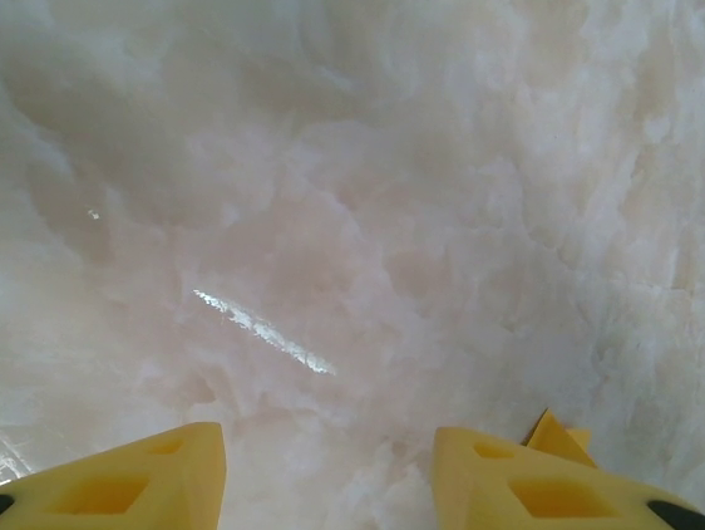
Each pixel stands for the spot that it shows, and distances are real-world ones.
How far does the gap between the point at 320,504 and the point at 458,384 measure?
0.079 m

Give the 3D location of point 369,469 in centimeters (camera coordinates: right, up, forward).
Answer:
(0.7, -8.5, 20.5)

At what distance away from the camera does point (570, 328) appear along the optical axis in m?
0.264

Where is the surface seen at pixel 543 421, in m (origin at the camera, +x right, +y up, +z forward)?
(0.103, -0.084, 0.269)

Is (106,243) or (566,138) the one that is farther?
(566,138)

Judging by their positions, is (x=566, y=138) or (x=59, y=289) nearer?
(x=59, y=289)

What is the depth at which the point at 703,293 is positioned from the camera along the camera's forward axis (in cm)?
34.4

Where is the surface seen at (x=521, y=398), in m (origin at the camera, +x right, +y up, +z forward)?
(0.085, -0.068, 0.253)

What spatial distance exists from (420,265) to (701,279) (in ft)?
0.817

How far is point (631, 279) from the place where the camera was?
0.942 feet

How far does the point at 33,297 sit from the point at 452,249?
0.148m

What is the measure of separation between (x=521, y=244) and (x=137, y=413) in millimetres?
172

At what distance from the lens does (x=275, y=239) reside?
0.160 m

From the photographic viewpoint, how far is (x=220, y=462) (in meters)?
0.091

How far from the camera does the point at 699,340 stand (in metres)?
0.356

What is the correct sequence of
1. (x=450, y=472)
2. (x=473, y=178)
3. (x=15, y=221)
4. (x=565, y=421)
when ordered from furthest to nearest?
(x=565, y=421), (x=473, y=178), (x=15, y=221), (x=450, y=472)

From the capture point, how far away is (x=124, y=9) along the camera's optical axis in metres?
0.122

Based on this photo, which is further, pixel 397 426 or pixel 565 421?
pixel 565 421

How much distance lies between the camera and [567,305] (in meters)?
0.258

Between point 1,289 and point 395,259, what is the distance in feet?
0.415

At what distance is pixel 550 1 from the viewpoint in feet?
0.673

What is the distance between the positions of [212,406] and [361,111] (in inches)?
4.33

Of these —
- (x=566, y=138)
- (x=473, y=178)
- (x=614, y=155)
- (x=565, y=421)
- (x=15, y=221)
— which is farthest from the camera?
(x=565, y=421)
